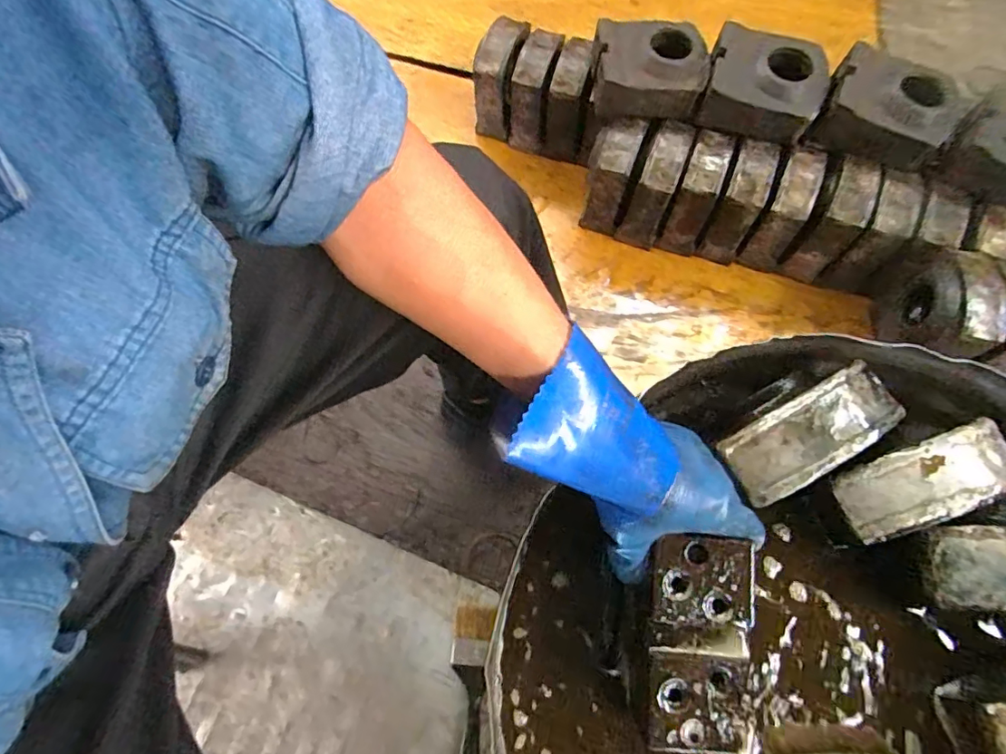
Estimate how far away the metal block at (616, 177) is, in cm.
98.6
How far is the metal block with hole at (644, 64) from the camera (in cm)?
90.1
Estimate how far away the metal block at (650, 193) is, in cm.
98.0
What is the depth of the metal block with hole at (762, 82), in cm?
89.0
